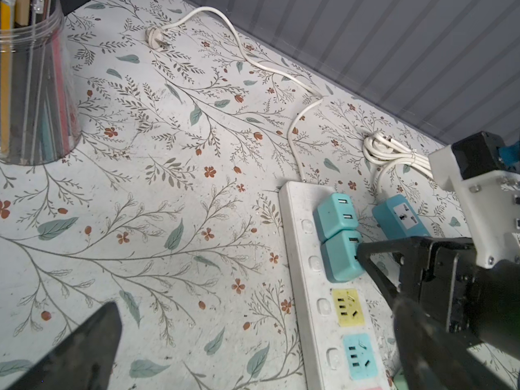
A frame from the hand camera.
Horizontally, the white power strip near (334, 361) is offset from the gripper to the right.
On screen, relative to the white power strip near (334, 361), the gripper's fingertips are higher.
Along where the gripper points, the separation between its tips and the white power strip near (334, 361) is 9.2 cm.
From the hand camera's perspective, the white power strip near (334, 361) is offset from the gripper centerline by 19.1 cm down.
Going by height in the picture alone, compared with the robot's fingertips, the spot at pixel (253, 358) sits lower.
